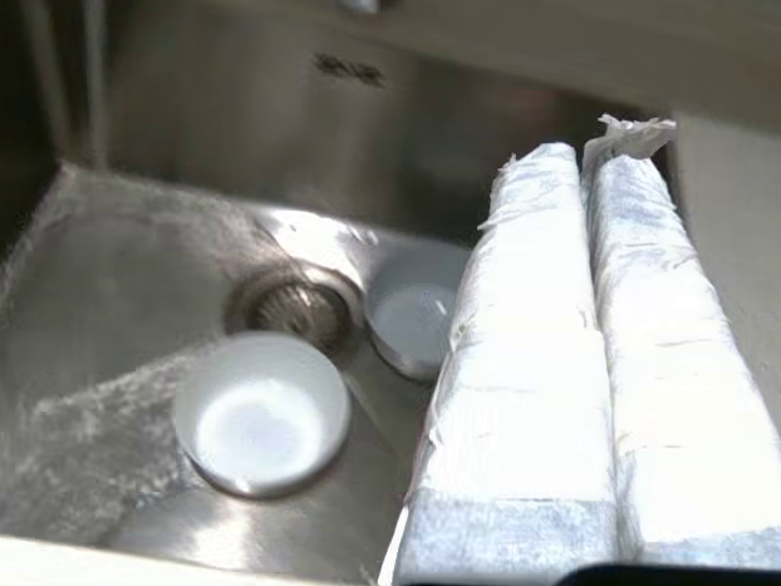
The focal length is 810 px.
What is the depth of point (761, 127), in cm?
64.7
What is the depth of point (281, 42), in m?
0.612
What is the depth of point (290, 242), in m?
0.745
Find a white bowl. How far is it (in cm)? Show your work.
Pixel: (260, 398)
Edges: (191, 460), (332, 363)
Span in the image = sqrt((332 - 191)^2 + (460 - 363)^2) = 171 px
Physical span: about 12.3 cm
Distance from the camera = focal length * physical span / span in the image = 810 * 12.3 / 171 = 58.3 cm
